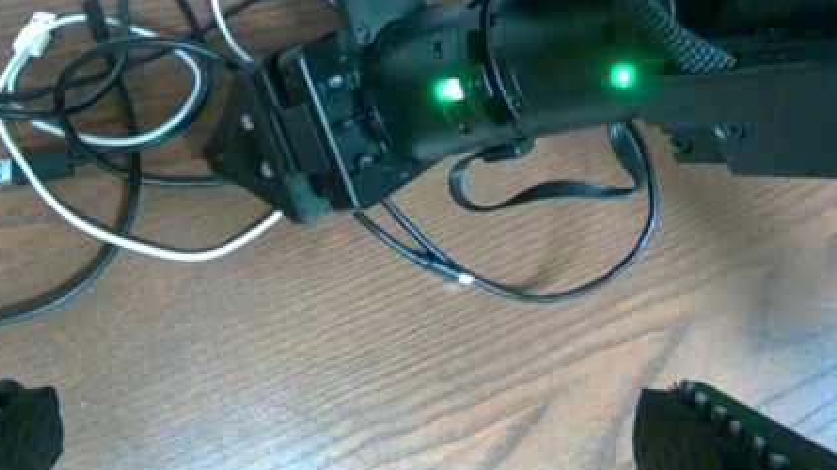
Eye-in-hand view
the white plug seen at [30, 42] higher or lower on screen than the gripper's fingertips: Higher.
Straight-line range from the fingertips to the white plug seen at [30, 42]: 297 millimetres.
